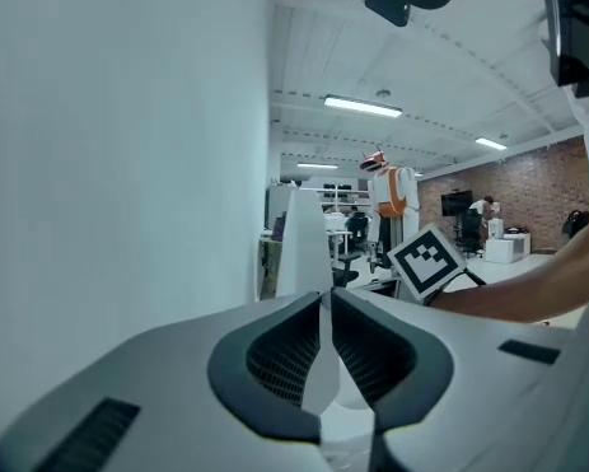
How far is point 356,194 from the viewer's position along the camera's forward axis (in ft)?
13.857

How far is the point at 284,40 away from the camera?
1.430 m

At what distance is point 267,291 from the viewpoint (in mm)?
2375

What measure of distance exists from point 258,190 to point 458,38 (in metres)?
2.796

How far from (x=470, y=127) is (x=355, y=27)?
3.414 metres

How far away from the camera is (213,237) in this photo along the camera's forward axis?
2.007 feet

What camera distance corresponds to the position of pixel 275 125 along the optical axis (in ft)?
11.084

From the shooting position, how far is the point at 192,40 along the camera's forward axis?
0.251 m

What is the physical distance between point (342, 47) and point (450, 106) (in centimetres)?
221.8

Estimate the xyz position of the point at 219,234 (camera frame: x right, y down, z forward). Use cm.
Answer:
(-26.6, 0.0, 68.1)

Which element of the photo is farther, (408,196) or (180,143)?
(408,196)

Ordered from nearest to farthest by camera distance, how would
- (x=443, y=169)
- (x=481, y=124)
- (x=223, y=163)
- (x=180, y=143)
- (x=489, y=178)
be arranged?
1. (x=180, y=143)
2. (x=223, y=163)
3. (x=481, y=124)
4. (x=489, y=178)
5. (x=443, y=169)

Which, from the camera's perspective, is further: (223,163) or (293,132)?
(293,132)

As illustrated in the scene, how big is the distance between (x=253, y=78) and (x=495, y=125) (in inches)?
183.74

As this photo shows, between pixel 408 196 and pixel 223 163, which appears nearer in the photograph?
pixel 223 163

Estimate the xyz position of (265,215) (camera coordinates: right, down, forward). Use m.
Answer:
(-0.463, -0.312, 3.039)

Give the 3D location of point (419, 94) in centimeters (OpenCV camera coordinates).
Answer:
(185.9, -209.7, 202.6)

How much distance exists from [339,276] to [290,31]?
8.041 ft

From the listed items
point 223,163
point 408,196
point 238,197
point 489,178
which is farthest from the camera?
point 489,178

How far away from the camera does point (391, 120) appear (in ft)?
9.460

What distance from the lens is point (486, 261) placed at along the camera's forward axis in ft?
9.176

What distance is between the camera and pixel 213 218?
0.602 meters

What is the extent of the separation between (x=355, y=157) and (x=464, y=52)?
3391 millimetres
